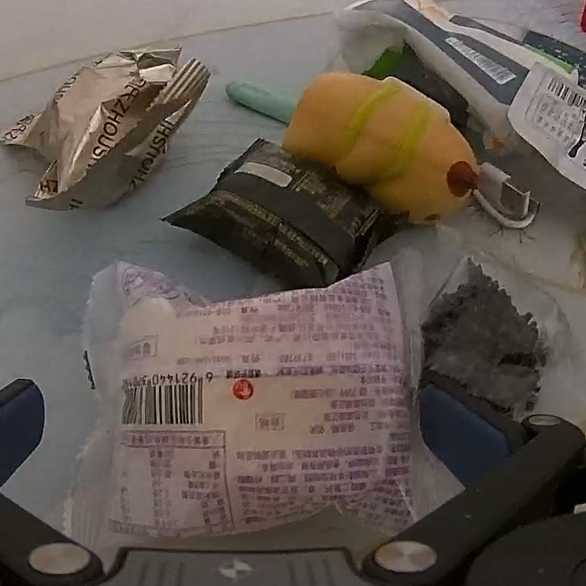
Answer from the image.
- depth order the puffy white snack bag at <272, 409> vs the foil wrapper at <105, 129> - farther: foil wrapper
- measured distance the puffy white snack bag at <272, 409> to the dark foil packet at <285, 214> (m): 0.080
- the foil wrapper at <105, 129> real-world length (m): 0.081
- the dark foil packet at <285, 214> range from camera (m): 0.199
